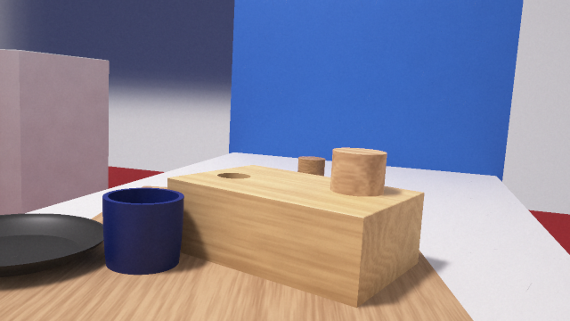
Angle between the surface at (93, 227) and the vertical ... 48 degrees
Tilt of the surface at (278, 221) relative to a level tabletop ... 90 degrees
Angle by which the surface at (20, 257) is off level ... 0 degrees
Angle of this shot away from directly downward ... 82 degrees
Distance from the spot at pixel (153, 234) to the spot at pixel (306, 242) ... 12 cm
